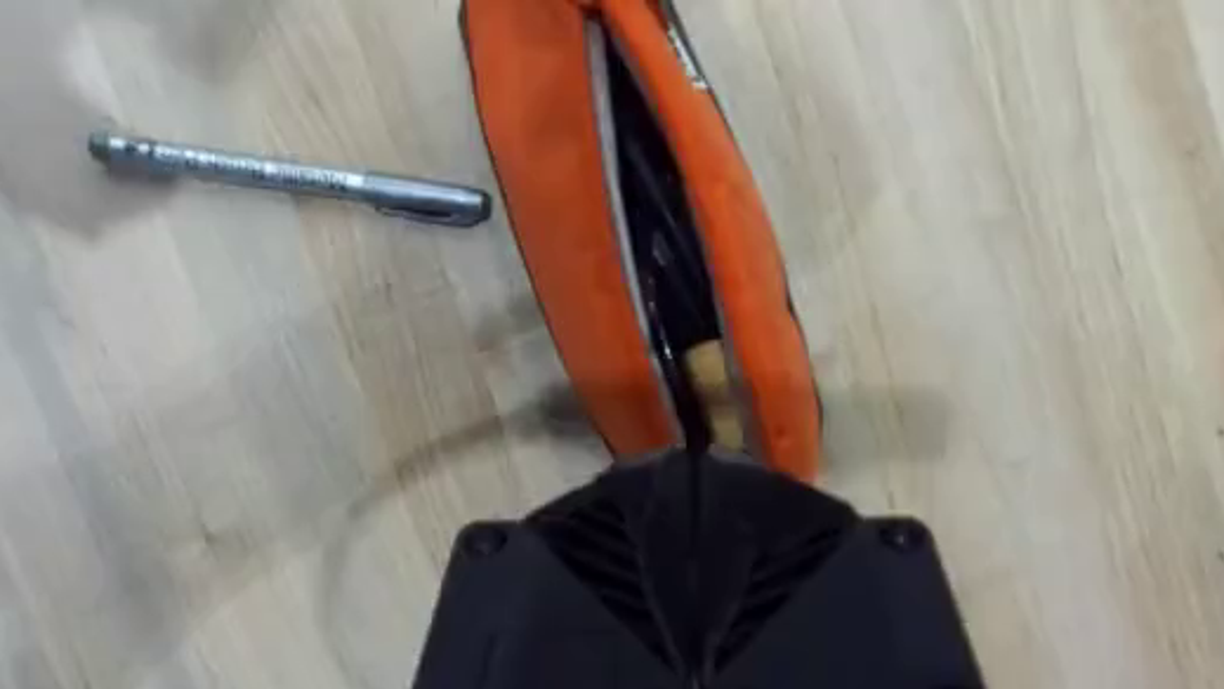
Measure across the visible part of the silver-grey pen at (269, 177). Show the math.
True size ≈ 14.3 cm
Edge pixels: (89, 150), (488, 210)
Size in the image = sqrt((488 - 89)^2 + (210 - 150)^2) = 403 px
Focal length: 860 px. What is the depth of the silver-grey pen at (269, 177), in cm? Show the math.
Distance from the camera = focal length * true size / size in the image = 860 * 14.3 / 403 = 30.5 cm
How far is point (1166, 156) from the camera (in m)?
0.358
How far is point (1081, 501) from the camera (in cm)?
36.2
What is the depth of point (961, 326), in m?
0.353
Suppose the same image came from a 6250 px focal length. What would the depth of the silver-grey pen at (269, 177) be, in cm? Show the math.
Distance from the camera = focal length * true size / size in the image = 6250 * 14.3 / 403 = 221.8 cm
